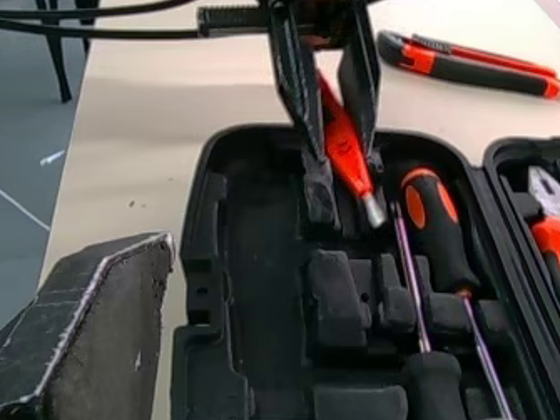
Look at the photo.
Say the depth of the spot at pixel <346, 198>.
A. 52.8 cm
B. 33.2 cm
B
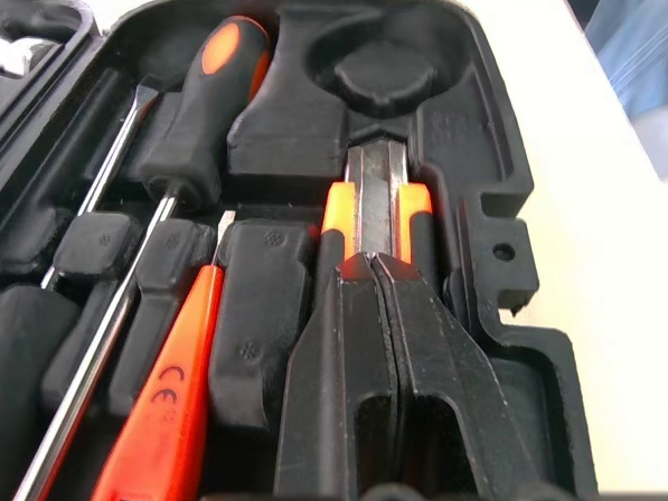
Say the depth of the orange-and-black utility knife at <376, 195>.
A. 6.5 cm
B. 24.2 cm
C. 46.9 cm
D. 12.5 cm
D
